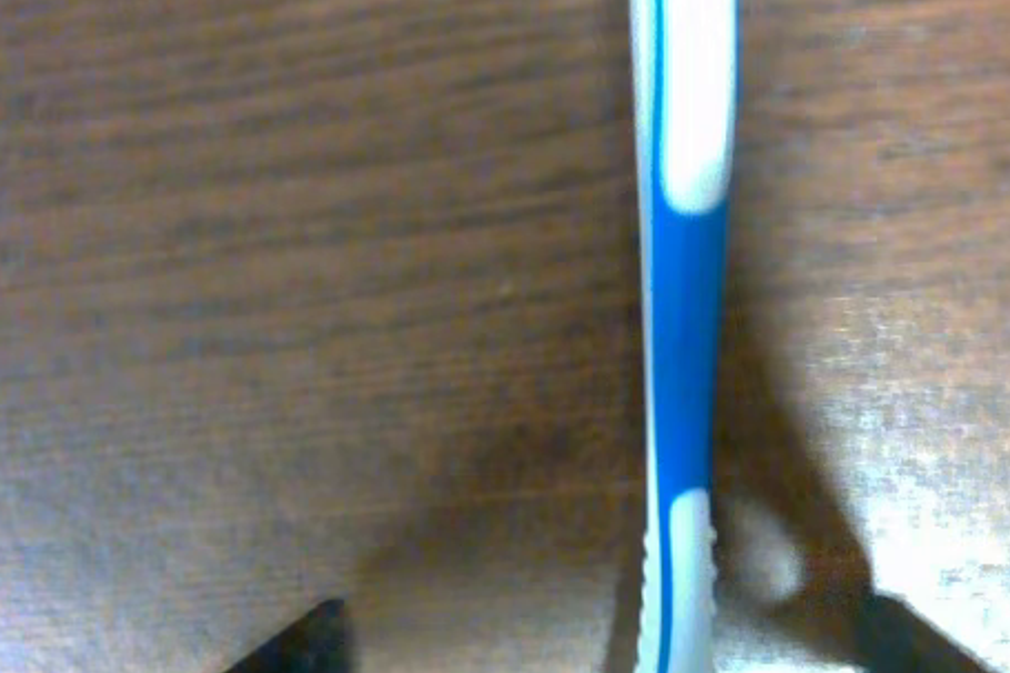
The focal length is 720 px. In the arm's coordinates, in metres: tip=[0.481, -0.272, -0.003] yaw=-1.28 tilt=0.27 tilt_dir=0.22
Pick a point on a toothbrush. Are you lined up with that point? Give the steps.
Toothbrush: at (689, 196)
Where the gripper would land: (584, 624)
Gap right in the picture ~ 0.011 m
Gap up in the picture ~ 0.056 m
Picture right, in the arm's axes = (cos(yaw), sin(yaw)) = (cos(-1.28), sin(-1.28)) = (0.287, -0.958)
Picture up, in the arm's axes = (-sin(yaw), cos(yaw)) = (0.958, 0.287)
Move = gap right * picture right + gap up * picture up = 0.011 * (0.287, -0.958) + 0.056 * (0.958, 0.287) = (0.057, 0.006) m
Goal = tip + move = (0.481, -0.272) + (0.057, 0.006) = (0.538, -0.266) m
Length of the move = sqrt(0.057**2 + 0.006**2) = 0.057 m
Lined up (within 0.02 m)? 0.057 >= 0.02, so no
